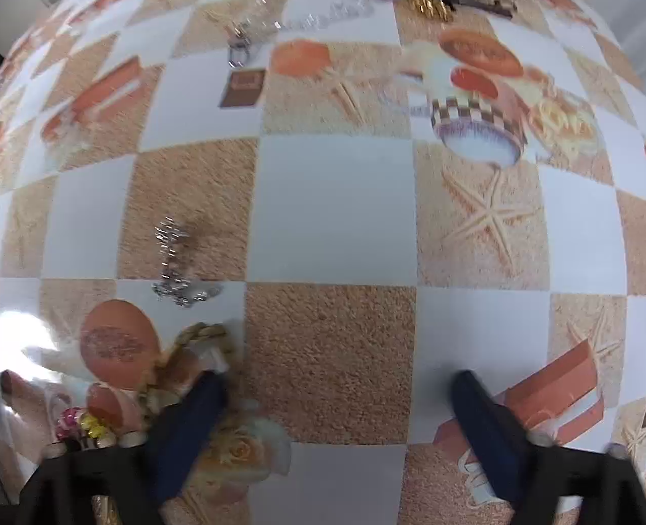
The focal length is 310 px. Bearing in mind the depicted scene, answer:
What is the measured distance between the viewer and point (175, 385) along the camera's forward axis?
0.116 meters

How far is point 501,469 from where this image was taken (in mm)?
57

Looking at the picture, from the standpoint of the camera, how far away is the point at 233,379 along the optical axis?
0.116m

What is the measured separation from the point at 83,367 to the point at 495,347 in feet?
0.647

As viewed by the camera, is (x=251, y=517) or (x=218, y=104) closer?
(x=251, y=517)

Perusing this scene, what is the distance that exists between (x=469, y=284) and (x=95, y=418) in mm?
190

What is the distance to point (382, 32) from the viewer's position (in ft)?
0.461

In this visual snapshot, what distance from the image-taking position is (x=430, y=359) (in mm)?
114

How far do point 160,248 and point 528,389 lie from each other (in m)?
0.177

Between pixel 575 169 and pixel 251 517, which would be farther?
pixel 575 169

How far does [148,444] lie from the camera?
6.1cm

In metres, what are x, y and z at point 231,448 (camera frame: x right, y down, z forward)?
(-0.040, 0.078, 0.111)

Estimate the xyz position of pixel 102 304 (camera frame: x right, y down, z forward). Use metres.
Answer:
(-0.107, 0.017, 0.123)

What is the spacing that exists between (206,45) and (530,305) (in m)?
0.222

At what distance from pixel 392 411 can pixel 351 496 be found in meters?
0.044

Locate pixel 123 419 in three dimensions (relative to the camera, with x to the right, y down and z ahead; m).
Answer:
(-0.098, 0.073, 0.114)

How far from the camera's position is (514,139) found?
0.128 m

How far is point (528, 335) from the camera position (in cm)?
11.4

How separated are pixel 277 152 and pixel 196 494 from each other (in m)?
0.161

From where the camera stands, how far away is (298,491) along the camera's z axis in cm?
10.7
